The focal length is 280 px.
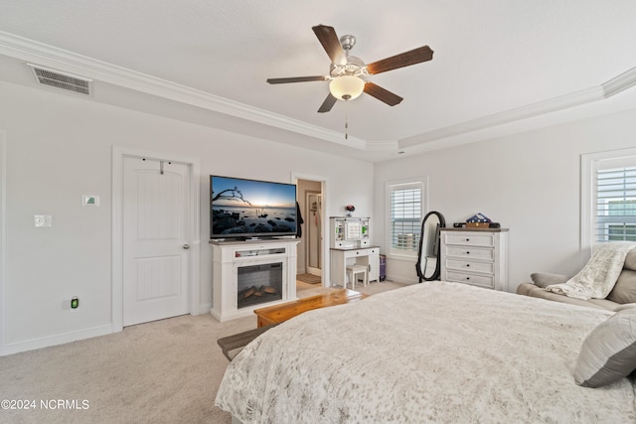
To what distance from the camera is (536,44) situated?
2.16 m

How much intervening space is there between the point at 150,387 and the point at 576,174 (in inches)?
200

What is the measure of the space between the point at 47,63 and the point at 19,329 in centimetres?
244

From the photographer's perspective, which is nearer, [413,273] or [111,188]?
[111,188]

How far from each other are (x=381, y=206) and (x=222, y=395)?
492cm

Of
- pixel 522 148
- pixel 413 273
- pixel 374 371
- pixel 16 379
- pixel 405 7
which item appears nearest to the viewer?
pixel 374 371

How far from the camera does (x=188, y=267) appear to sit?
3.65 meters

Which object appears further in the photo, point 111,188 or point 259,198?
point 259,198

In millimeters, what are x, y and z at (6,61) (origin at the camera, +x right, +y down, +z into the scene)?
(-2519, -1221, 2234)

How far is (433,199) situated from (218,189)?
3656mm

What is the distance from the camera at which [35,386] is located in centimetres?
206

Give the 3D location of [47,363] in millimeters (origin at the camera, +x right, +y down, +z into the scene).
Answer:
(-2331, 1309, 2379)

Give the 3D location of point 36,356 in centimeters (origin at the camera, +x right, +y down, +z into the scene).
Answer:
(-255, 131, 250)

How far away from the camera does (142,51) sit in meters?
2.29

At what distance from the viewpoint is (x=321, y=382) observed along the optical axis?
1.05 meters

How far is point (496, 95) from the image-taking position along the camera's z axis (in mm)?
3045

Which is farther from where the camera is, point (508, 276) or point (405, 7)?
point (508, 276)

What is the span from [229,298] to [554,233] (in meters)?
4.33

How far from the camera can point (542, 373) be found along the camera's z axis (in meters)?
0.98

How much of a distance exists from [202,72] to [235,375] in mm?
2554

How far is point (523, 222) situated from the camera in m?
3.95

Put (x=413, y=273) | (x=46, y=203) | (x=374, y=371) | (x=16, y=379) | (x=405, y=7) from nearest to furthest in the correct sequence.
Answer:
(x=374, y=371) → (x=405, y=7) → (x=16, y=379) → (x=46, y=203) → (x=413, y=273)

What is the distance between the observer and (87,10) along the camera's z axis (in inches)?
73.0
